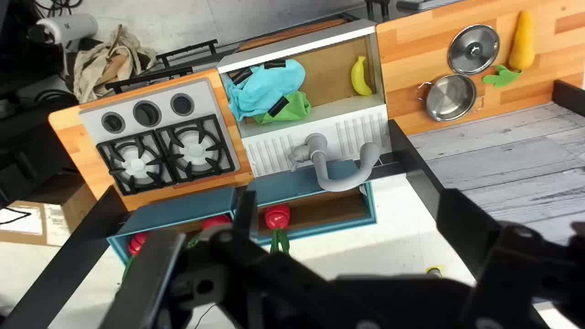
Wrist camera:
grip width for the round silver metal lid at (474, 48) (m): 0.095
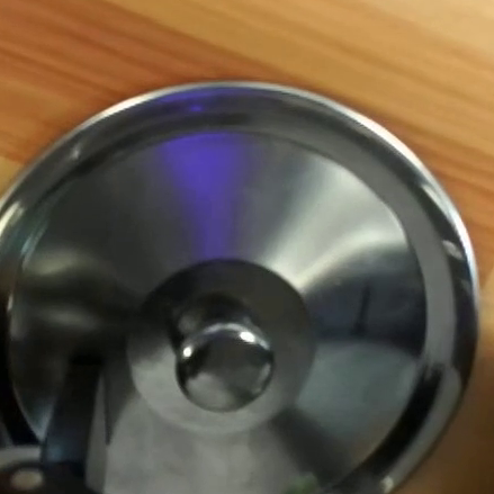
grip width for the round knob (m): 0.018
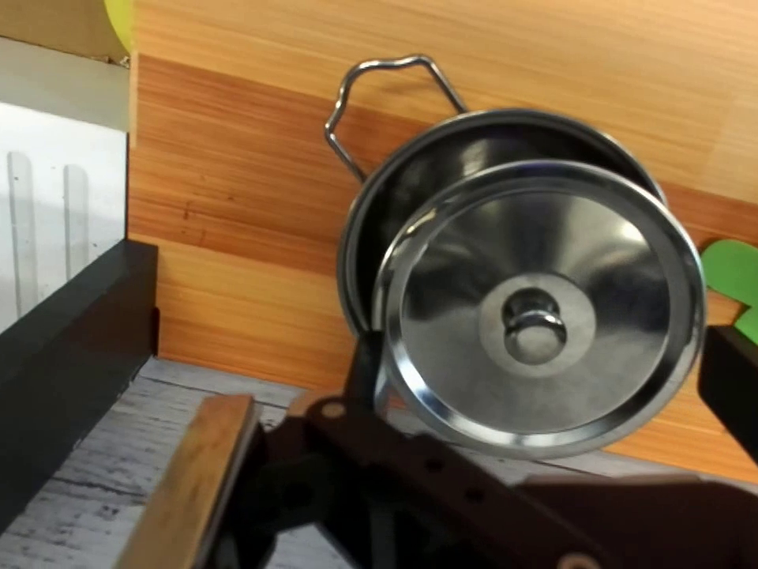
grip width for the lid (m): 0.091
